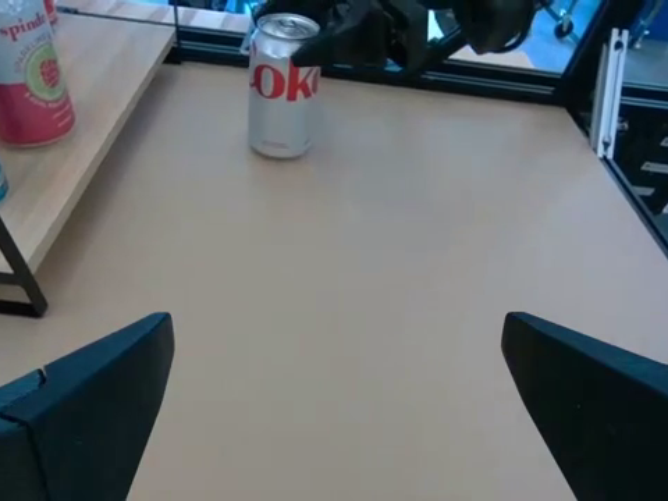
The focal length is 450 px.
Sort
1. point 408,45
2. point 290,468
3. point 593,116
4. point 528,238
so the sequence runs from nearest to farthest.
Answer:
1. point 290,468
2. point 408,45
3. point 528,238
4. point 593,116

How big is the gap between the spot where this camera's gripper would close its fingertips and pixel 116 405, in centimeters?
5.2

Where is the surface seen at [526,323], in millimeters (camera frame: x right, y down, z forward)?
(42, 16, 102)

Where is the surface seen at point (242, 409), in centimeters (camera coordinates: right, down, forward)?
(-5.9, 10.2, 28.4)

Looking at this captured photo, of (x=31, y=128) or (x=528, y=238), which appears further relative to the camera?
(x=528, y=238)

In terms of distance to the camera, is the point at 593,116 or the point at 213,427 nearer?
the point at 213,427

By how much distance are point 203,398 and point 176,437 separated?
0.094ft

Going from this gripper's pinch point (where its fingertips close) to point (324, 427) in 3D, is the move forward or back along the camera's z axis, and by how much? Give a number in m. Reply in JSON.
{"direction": "forward", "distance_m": 0.176}

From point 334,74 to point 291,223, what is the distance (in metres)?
0.290

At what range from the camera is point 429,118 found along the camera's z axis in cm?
56.8

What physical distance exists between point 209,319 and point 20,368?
0.126 metres

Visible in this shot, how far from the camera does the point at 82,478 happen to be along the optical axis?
0.067 m

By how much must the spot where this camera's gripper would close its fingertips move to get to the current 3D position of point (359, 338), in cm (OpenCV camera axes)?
(1.7, 4.5, 22.5)

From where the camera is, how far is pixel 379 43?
1.237 feet

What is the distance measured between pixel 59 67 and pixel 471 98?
0.499 metres

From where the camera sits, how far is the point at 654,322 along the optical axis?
390mm

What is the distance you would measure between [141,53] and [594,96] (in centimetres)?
55.8

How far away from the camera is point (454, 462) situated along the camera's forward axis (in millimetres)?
287

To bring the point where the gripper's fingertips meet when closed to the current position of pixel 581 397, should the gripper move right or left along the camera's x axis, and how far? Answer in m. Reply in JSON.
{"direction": "right", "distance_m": 0.044}

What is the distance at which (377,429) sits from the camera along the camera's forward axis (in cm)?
29.2

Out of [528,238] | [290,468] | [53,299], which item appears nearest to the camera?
[290,468]

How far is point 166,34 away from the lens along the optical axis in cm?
52.5

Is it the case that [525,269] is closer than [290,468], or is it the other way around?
[290,468]

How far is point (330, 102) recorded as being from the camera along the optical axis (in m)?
0.568

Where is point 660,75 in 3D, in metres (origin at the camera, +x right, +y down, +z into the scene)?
(1.931, -1.038, 2.823)

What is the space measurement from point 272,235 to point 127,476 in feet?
1.034

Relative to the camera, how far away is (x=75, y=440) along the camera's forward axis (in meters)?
0.065
